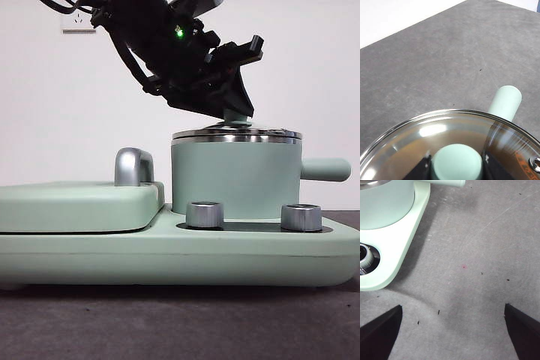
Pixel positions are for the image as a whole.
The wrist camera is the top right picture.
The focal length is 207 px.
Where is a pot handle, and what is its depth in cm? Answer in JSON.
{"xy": [505, 101], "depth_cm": 24.2}
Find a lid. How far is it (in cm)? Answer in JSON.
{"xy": [399, 151], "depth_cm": 16.6}
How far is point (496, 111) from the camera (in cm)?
23.6
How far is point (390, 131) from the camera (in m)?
0.168
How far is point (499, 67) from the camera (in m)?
0.477
